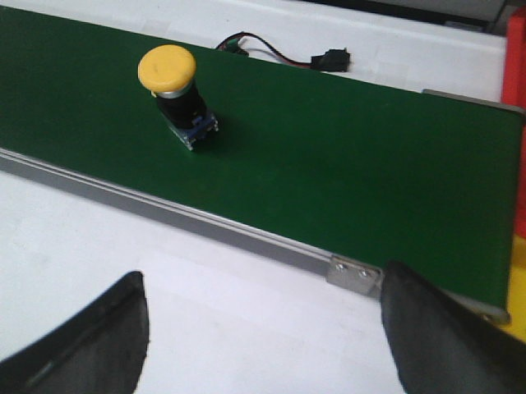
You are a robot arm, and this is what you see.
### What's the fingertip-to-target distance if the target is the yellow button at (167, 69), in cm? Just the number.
17.4

